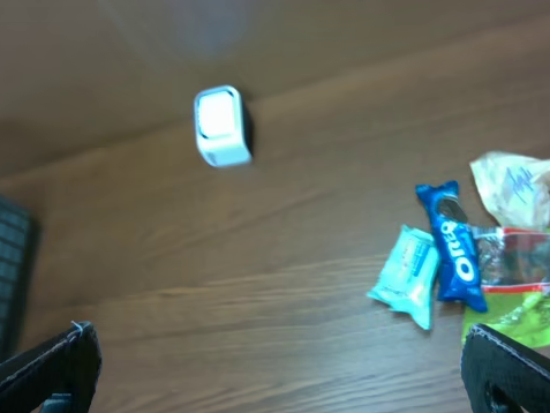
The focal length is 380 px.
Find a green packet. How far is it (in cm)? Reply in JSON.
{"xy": [532, 313], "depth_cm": 43.7}
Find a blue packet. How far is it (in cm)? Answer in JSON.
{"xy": [450, 226], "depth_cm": 48.2}
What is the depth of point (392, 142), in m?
0.63
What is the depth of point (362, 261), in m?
0.56
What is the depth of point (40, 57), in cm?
68.1
